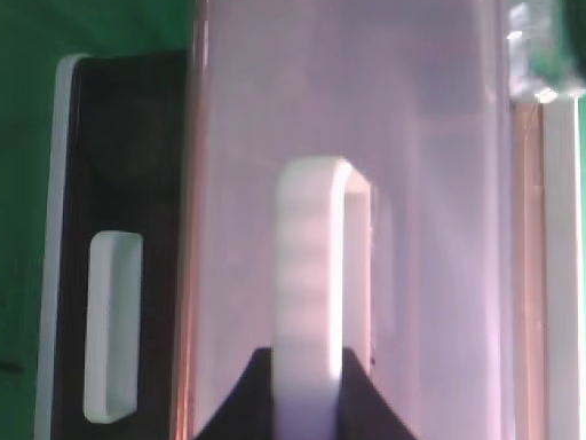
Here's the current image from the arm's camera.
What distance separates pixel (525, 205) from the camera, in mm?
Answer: About 262 mm.
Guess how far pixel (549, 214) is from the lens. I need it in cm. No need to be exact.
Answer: About 26 cm.
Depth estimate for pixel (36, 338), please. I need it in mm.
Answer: About 332 mm.
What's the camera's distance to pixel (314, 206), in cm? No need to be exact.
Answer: About 10 cm.
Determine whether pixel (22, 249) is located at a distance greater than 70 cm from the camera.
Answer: No.
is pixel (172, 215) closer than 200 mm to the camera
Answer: No.
